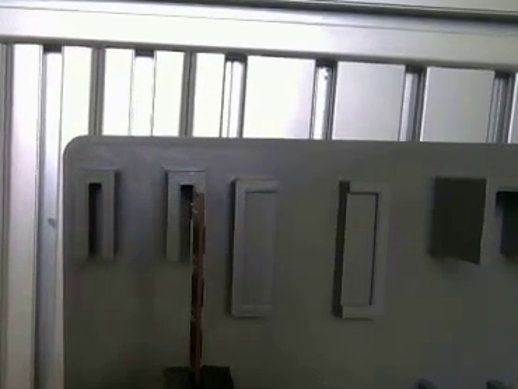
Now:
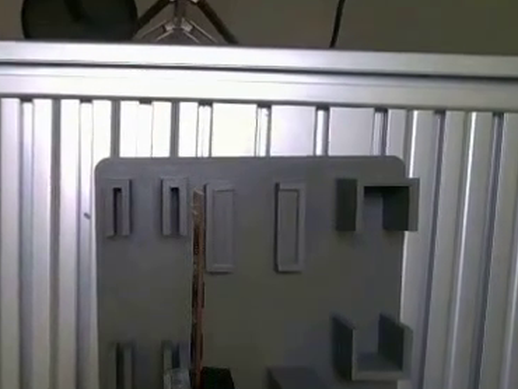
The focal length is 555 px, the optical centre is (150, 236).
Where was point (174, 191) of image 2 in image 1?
[185, 190]
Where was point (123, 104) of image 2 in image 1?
[110, 53]
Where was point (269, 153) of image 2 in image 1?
[331, 133]
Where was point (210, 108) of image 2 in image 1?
[244, 63]
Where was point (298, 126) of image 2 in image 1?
[378, 94]
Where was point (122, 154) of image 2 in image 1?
[106, 130]
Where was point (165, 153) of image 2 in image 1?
[173, 130]
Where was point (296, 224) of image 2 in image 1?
[372, 246]
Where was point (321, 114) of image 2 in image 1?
[411, 76]
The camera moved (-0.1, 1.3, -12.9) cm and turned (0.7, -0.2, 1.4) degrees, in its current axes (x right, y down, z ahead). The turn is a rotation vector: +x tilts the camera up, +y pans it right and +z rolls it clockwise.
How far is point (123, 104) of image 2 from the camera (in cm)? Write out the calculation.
Same point in image 1: (110, 53)
Lens distortion: small
Corrected for the turn = (110, 53) rotated by (-0.7, 0.2, -1.4) degrees = (108, 62)
Shift in y = 62 - 104 = -42 px
Pixels from centre = 62 - 236 = -174 px
Depth = (focal length * move down - pixels from centre * move ahead) / shift = (555 * 1.3 - (-174) * (-12.9)) / (-42) = (721.5 - 2244.6) / (-42) = -1523.1 / (-42) = 36.3 cm
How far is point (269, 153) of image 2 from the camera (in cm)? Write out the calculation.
Same point in image 1: (331, 133)
Lens distortion: small
Corrected for the turn = (331, 133) rotated by (-0.7, 0.2, -1.4) degrees = (330, 135)
Shift in x = 330 - 269 = 61 px
Pixels from centre = 330 - 150 = 180 px
Depth = (focal length * move right - pixels from centre * move ahead) / shift = (555 * (-0.1) - 180 * (-12.9)) / 61 = (-55.5 - (-2322)) / 61 = 2266.5 / 61 = 37.2 cm
